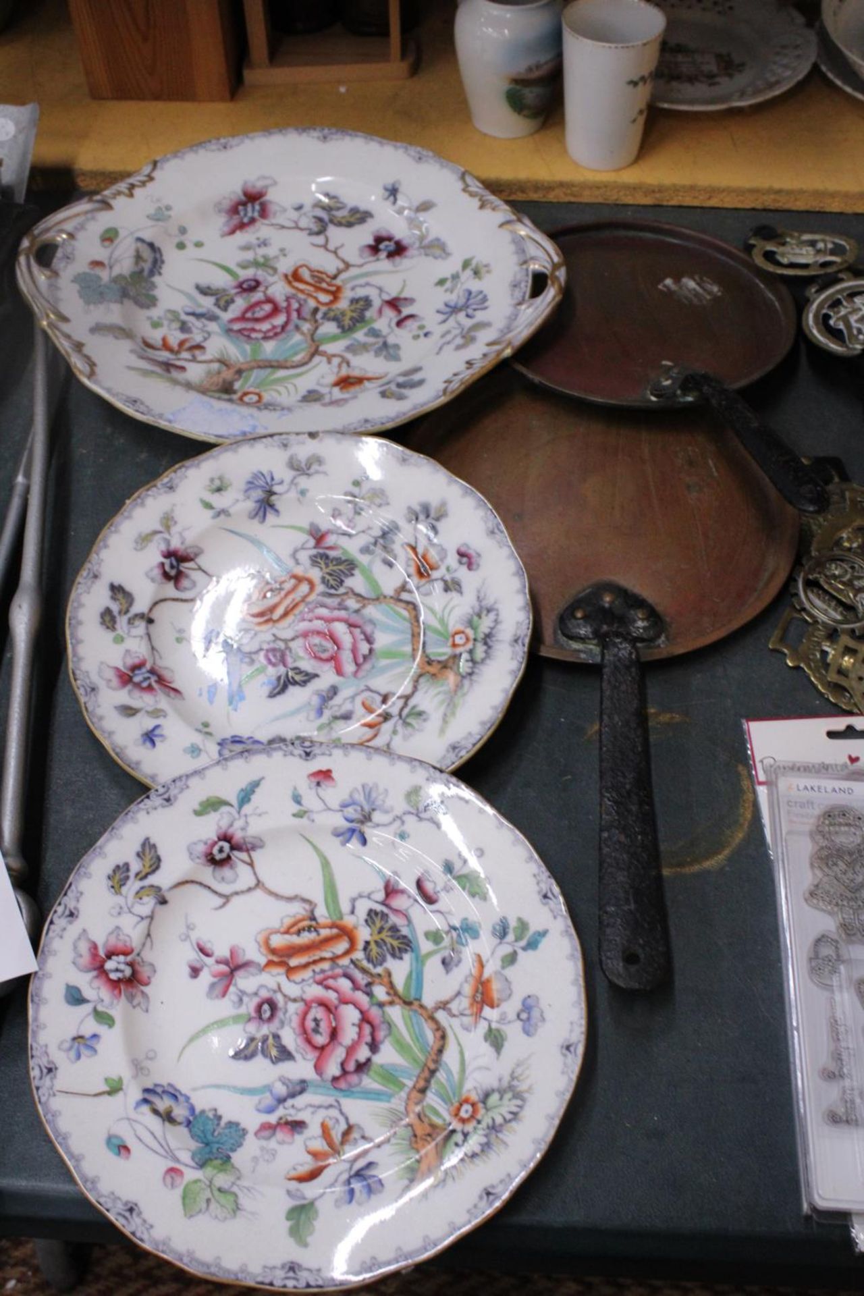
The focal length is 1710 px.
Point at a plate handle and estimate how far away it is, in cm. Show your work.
Pixel: (44, 273)
Endpoints: (56, 211), (75, 371)
Size in pixels = √((75 − 56)² + (371 − 211)²) = 161 px
True size ≈ 9.0 cm
Depth = focal length × true size / size in pixels = 1710 × 9.0 / 161 = 95.6 cm
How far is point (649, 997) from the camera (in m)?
0.75
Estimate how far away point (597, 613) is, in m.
0.84
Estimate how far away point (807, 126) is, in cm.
109.3
